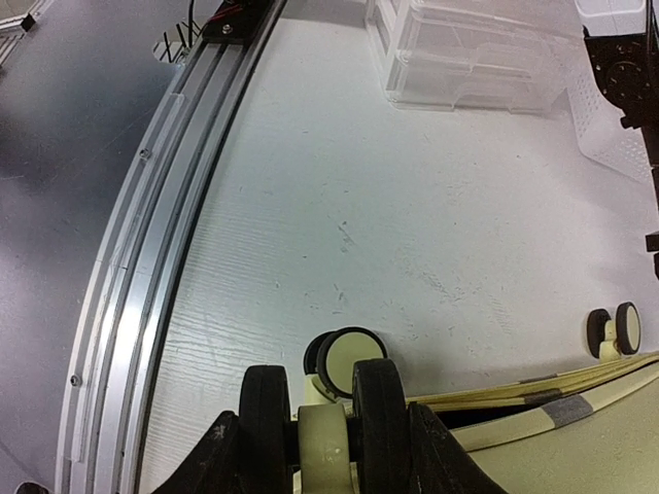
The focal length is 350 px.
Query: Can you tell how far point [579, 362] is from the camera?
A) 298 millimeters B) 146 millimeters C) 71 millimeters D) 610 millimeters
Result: A
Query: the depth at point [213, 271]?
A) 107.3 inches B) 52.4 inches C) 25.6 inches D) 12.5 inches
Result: D
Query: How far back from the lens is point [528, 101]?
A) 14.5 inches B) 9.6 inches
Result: A
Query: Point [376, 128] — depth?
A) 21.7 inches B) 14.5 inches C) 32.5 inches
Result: B
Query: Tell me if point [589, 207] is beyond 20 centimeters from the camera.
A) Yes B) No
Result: A
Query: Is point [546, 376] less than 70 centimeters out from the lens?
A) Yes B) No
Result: A
